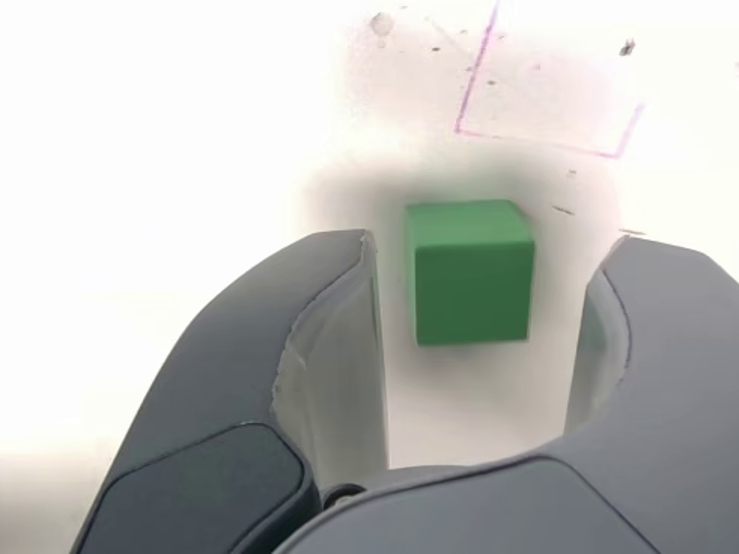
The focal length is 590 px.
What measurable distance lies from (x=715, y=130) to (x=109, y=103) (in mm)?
220

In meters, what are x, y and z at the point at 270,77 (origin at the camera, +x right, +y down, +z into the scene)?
(-0.034, -0.069, 0.204)

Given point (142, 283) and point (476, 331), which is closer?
point (476, 331)

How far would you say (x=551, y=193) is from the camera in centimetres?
22.6

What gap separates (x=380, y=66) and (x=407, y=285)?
8.5 cm

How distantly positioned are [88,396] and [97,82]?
0.462 ft

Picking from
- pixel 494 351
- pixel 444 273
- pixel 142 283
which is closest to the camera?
pixel 444 273

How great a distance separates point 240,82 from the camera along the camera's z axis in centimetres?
20.5

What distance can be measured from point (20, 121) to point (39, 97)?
0.012 metres

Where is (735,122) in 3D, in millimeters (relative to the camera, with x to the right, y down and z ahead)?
(134, -57, 215)

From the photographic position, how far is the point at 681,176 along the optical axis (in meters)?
0.225

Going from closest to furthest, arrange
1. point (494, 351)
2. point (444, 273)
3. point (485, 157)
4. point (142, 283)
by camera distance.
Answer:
point (444, 273) → point (485, 157) → point (142, 283) → point (494, 351)

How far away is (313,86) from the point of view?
206 millimetres

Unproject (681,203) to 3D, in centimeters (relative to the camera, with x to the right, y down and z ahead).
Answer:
(12.2, -2.8, 22.9)

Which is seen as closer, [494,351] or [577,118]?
[577,118]

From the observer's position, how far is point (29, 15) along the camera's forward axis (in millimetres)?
193

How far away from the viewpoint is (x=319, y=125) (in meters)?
0.212

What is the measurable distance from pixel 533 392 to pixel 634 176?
0.345 ft

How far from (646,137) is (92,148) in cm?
20.3

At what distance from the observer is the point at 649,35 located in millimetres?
201

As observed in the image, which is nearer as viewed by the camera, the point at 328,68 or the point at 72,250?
the point at 328,68

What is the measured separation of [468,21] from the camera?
0.198 meters

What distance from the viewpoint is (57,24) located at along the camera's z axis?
19.5cm
